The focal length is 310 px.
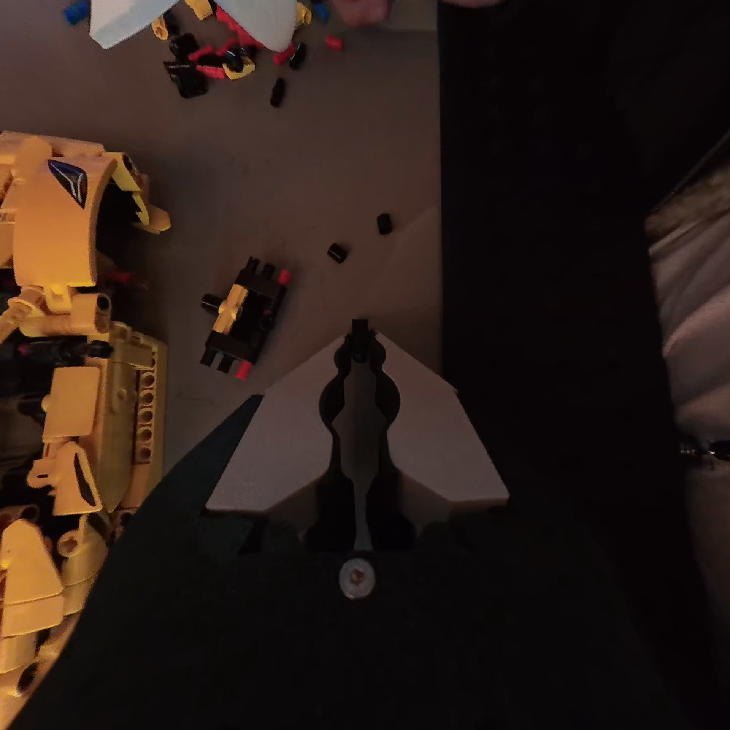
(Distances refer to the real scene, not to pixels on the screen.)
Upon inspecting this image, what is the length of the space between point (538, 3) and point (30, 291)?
29.6 cm

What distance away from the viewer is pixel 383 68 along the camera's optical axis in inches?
7.41

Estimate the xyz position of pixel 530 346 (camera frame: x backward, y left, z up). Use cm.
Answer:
(-14.1, -7.6, 0.9)

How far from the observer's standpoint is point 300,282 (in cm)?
16.0

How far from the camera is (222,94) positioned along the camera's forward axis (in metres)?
0.177

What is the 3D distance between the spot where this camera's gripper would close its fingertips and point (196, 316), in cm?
8.5

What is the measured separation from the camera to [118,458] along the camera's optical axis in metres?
0.116

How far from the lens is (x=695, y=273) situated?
0.449 ft

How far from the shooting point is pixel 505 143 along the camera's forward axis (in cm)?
16.1

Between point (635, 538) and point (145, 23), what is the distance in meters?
0.272

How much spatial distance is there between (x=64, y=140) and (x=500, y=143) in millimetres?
204

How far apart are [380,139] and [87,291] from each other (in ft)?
0.552

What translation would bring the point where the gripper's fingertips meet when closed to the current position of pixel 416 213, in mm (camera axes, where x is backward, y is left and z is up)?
(-19, -29, 71)

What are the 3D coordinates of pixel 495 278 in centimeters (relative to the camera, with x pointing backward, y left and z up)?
(-14.7, -6.3, 4.2)

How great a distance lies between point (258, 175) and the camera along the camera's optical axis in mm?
169

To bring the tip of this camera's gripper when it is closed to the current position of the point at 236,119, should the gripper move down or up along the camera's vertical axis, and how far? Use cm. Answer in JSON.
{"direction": "up", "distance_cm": 12.6}

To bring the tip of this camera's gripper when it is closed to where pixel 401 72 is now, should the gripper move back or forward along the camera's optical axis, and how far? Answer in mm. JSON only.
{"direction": "forward", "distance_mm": 36}

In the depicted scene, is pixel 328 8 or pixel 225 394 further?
pixel 328 8

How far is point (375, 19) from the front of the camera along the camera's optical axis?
0.550 feet

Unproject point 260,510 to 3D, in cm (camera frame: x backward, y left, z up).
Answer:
(-6.4, 2.2, -3.0)

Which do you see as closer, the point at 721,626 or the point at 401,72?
the point at 721,626

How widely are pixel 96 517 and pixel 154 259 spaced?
0.119 metres

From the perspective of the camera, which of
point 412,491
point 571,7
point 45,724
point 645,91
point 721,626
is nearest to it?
point 45,724

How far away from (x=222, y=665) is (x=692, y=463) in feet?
0.604

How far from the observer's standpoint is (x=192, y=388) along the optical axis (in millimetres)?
147

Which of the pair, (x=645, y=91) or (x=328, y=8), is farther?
(x=328, y=8)

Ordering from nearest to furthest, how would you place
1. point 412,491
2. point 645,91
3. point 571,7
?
point 412,491 < point 645,91 < point 571,7
